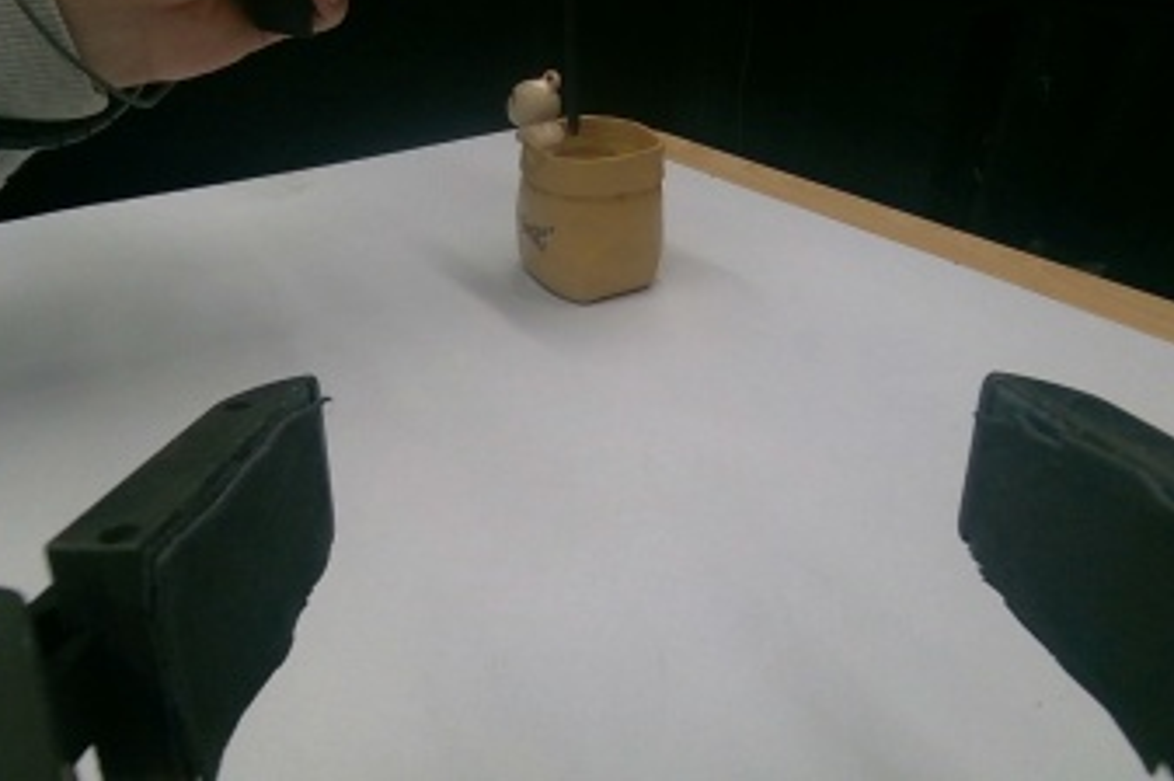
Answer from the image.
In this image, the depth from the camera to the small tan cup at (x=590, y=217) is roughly 37 centimeters.
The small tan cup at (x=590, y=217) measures 7 centimeters across.
